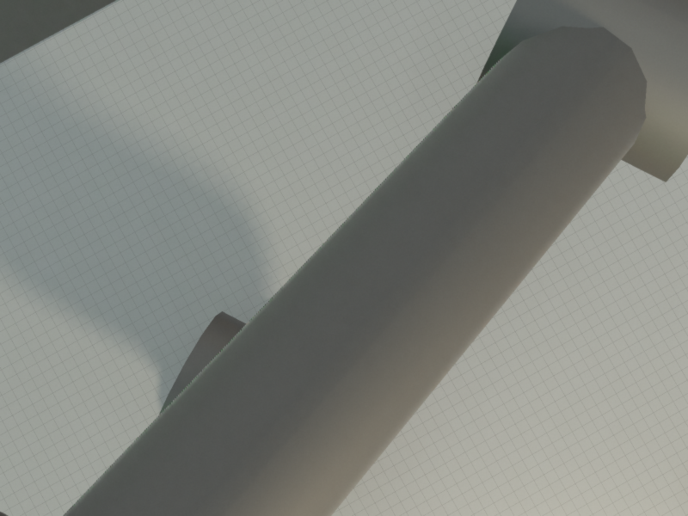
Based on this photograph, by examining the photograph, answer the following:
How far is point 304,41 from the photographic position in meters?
1.058

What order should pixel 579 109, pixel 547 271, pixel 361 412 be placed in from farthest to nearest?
pixel 547 271 → pixel 579 109 → pixel 361 412

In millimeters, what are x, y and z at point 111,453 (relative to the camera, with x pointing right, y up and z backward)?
(-164, -138, -1029)

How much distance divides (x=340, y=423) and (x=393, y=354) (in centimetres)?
3.6

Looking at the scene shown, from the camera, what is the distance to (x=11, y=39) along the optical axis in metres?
1.704

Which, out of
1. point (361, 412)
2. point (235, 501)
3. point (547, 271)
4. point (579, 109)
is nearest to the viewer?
point (235, 501)

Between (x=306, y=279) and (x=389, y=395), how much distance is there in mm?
56

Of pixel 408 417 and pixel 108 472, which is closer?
pixel 108 472

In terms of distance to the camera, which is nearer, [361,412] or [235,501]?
[235,501]

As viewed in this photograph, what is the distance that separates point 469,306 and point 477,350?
465 millimetres

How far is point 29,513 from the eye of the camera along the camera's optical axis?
3.365 feet

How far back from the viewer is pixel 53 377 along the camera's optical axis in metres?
1.035

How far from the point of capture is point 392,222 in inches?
22.63

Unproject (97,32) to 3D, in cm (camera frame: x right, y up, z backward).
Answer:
(-17.9, 16.4, -106.0)

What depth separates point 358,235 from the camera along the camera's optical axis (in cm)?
57.4

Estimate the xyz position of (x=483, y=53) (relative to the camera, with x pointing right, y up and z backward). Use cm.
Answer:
(10.1, 14.8, -105.6)

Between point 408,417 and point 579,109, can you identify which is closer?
point 408,417

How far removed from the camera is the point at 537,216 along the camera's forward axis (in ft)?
1.975

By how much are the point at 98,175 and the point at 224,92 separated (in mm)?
109

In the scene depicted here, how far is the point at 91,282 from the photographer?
1042mm

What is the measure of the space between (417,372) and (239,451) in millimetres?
85

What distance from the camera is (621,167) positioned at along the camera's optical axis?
3.434ft

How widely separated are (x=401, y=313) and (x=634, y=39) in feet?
0.627
